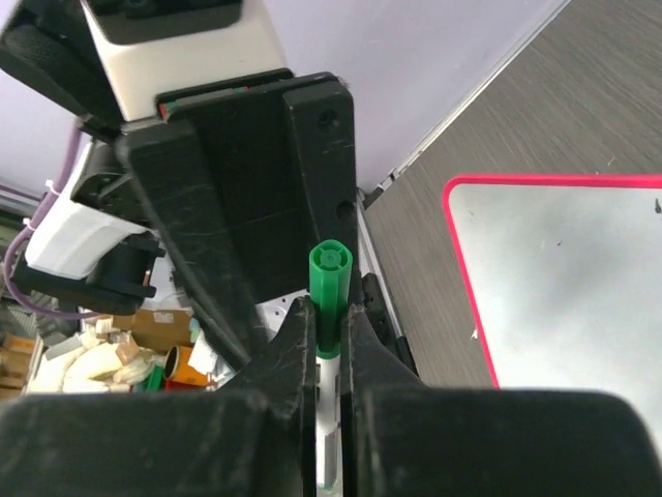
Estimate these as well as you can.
quick q: point column 653, row 225 farther from cam than point column 421, row 118?
(A) No (B) Yes
A

Find the distance between point column 486, row 46 and point column 653, row 225.
(A) 57.3 cm (B) 119.2 cm (C) 27.5 cm
A

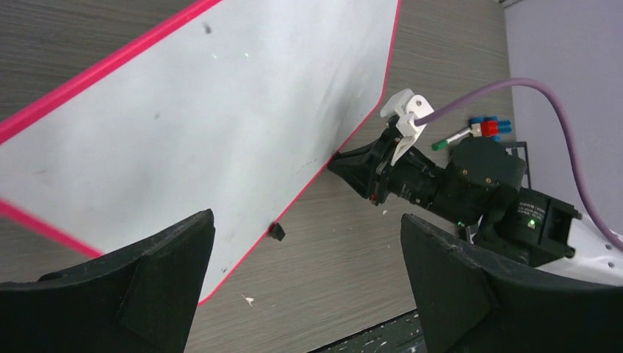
quick q: point column 425, row 120 farther from cam than point column 528, row 294?
(A) No (B) Yes
B

Find the distance between point column 211, row 84 and point column 447, row 262.
(A) 4.1 cm (B) 18.2 cm (C) 8.6 cm
B

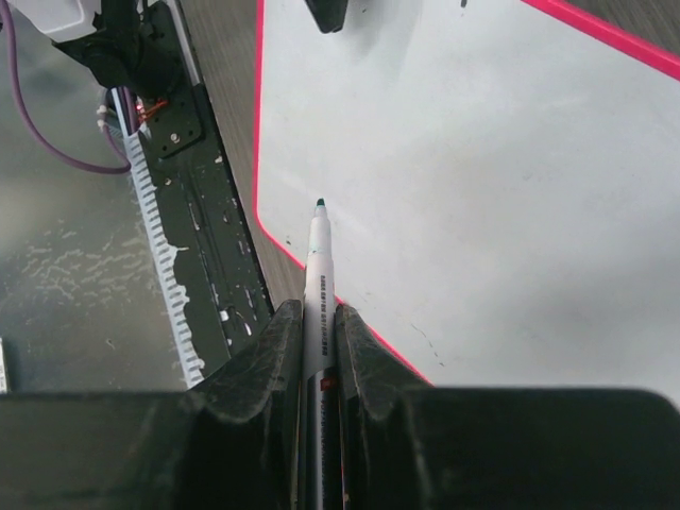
quick q: point column 223, row 317 farther from cam than point column 519, row 227?
(A) Yes (B) No
A

Find the distance between point column 223, row 317 and point column 519, row 227.
(A) 54.3 cm (B) 35.5 cm (C) 23.2 cm
B

